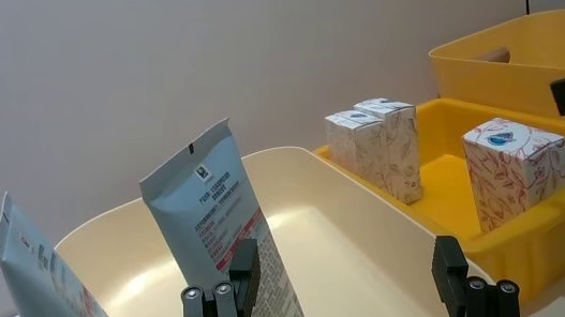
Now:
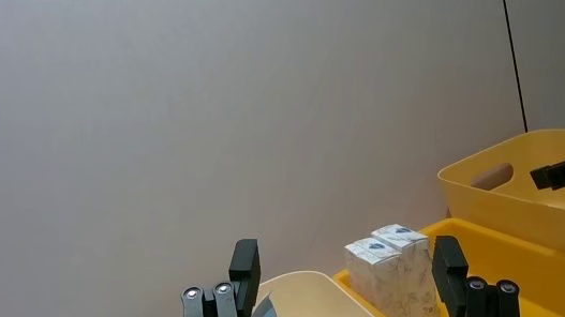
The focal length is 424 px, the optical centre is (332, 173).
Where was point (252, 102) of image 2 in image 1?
out of view
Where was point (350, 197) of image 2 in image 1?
[333, 74]
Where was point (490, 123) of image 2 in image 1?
[489, 2]
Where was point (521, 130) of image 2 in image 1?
[522, 9]
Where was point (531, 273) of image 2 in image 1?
hidden
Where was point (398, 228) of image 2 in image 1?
[382, 100]
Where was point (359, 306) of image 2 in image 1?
[337, 172]
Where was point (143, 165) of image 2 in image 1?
[100, 21]
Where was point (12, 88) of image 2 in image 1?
out of view
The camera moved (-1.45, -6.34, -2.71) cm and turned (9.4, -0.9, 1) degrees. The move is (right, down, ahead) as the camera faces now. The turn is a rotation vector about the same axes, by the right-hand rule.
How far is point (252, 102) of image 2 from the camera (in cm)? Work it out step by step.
Match in image 1: out of view, so can't triangulate
Depth by eye: about 46.6 cm
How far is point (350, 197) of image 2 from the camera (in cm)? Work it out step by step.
Match in image 1: (333, 74)
Lens distortion: small
With the camera's turn undone = (333, 74) rotated by (-9.4, 0.9, -1) degrees = (338, 145)
Disparity in y = 145 - 197 = -52 px
Pixels from centre = 145 - 173 = -28 px
Depth = (focal length * move down - pixels from centre * move ahead) / disparity = (424 * (-6.34) - (-28) * (-2.71)) / (-52) = (-2688.16 - 75.88) / (-52) = -2764.04 / (-52) = 53.2 cm
